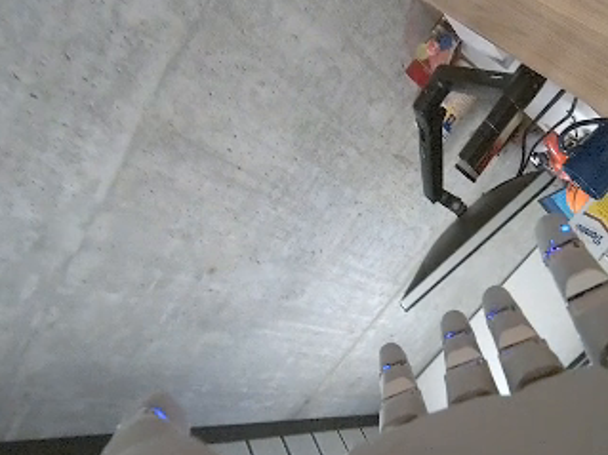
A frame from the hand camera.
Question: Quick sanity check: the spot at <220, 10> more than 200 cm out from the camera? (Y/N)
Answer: N

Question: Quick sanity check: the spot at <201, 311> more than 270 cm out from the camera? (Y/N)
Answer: N

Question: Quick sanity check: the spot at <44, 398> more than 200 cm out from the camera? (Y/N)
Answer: N

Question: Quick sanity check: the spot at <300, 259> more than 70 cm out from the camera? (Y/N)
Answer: Y

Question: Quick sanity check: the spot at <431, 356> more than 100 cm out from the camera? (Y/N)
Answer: Y

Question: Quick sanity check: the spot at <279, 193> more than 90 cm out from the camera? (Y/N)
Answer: Y

